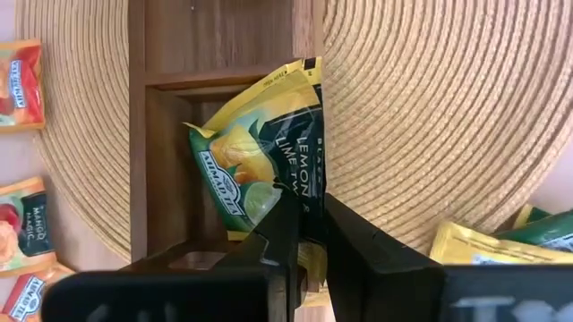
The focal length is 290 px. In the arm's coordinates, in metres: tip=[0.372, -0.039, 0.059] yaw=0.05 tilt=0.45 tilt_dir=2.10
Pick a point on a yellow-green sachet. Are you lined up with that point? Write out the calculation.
Yellow-green sachet: pixel (260, 161)
Where the gripper would land: (327, 195)
Offset right in the picture ≈ -0.019 m
Offset up in the picture ≈ 0.018 m
Picture right, in the arm's axes = (cos(yaw), sin(yaw)) = (cos(0.05), sin(0.05)) = (0.999, 0.050)
Picture up, in the arm's axes = (-sin(yaw), cos(yaw)) = (-0.050, 0.999)
Move = offset right × picture right + offset up × picture up = -0.019 × (0.999, 0.050) + 0.018 × (-0.050, 0.999) = (-0.020, 0.017) m
New position = tip + move = (0.372, -0.039) + (-0.020, 0.017) = (0.352, -0.022) m
Distance to move = √((-0.020)² + 0.017²) = 0.026 m
Lined up (within 0.02 m)? 0.026 ≥ 0.02, so no
